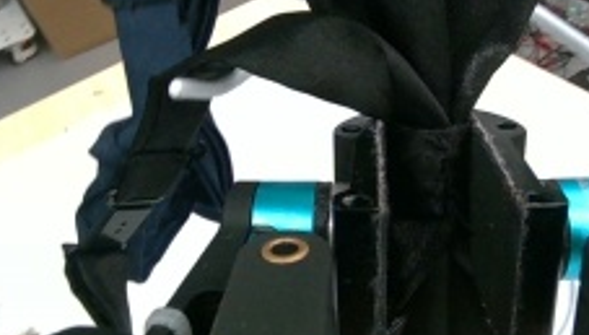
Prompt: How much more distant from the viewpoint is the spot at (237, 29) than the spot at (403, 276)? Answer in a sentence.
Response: The gap is 47.8cm.

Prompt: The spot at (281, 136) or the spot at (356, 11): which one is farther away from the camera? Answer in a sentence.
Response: It would be the spot at (281, 136).

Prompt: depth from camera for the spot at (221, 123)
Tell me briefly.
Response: 44.5cm from the camera.

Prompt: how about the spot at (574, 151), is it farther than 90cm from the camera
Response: no

